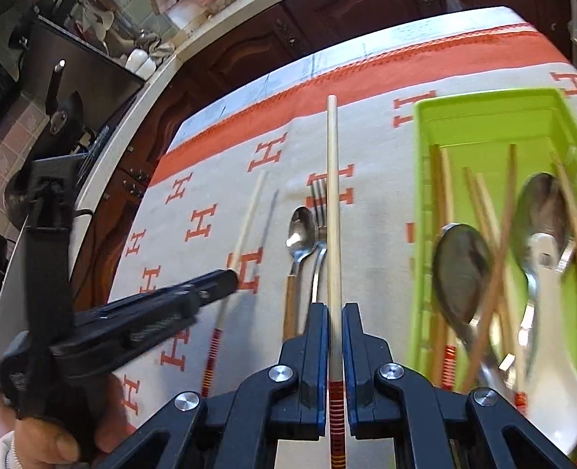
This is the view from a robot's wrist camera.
(1) At what distance from the camera does the green tray at (481, 109) appear?
Options: 33 mm | 100 mm | 57 mm | 177 mm
Solution: 177 mm
(2) In this image, which is closer: the surface at (130, 211) or the surface at (379, 75)?
Options: the surface at (130, 211) | the surface at (379, 75)
Solution: the surface at (379, 75)
(3) How distant is the green tray at (481, 109) from the surface at (130, 211)?
Options: 664 mm | 1363 mm | 323 mm | 157 mm
Solution: 664 mm
(4) Which one is closer up, the surface at (191, 260) or the surface at (152, 94)?
Options: the surface at (152, 94) | the surface at (191, 260)
Solution: the surface at (191, 260)
(5) quick q: the surface at (376, 348) under 40 mm from the cam?
Options: Yes | No
Solution: No
(6) what depth is the surface at (251, 356) at
Options: 109 mm | 230 mm
Solution: 230 mm
(7) How far is the surface at (103, 195) from me, looking through this camera?
Options: 551 mm | 817 mm
Solution: 551 mm
